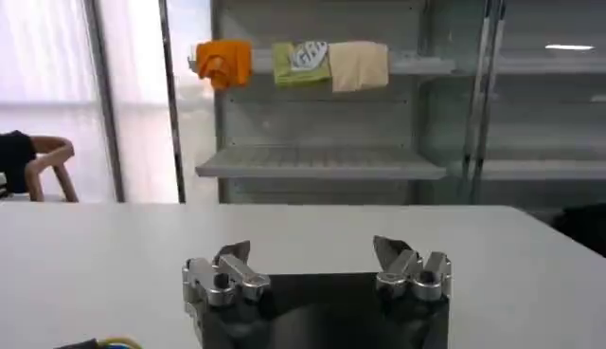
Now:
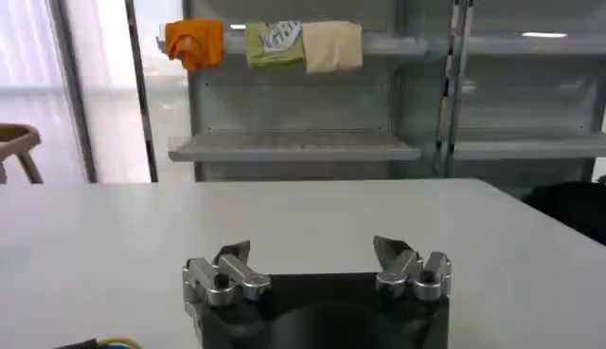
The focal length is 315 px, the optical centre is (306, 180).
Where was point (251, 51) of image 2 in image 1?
[278, 71]
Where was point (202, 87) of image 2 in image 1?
[227, 103]
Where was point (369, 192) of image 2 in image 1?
[401, 216]
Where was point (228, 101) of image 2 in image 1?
[253, 117]
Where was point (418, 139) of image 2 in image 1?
[442, 158]
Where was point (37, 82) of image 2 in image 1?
[71, 96]
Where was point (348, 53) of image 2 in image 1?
[375, 73]
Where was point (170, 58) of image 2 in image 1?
[200, 77]
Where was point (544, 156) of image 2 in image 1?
[578, 177]
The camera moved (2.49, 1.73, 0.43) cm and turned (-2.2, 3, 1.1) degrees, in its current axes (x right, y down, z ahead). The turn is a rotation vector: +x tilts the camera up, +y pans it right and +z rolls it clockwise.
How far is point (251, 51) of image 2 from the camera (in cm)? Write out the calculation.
Match in image 1: (278, 71)
Lens distortion: small
Without the rotation = (278, 71) rotated by (2.2, -3, -1.1) degrees = (259, 57)
Disparity in x = 259 − 251 = 8 px, too small to triangulate
Depth by eye ≈ 100.8 cm
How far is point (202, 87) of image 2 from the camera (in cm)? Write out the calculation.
Match in image 1: (227, 103)
Lens distortion: small
Without the rotation = (227, 103) rotated by (2.2, -3, -1.1) degrees = (207, 91)
Disparity in x = 207 − 202 = 5 px, too small to triangulate
Depth by eye ≈ 140.7 cm
